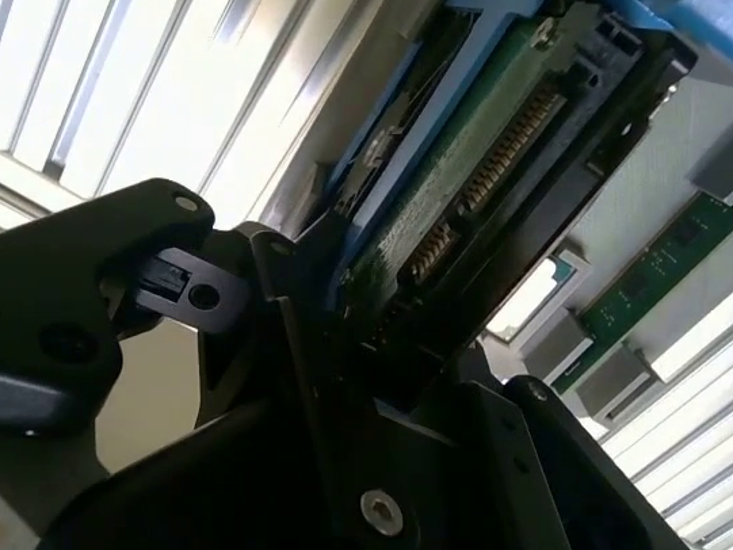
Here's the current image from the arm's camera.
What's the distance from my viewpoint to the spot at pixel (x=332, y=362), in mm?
approx. 88 millimeters

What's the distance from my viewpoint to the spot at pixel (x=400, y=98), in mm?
approx. 193 millimeters

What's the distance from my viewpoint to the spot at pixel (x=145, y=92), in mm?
approx. 227 millimeters

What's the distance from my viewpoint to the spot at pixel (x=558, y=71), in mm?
approx. 95 millimeters

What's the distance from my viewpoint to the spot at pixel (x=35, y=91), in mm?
approx. 227 millimeters

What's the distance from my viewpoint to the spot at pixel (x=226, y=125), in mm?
approx. 233 millimeters

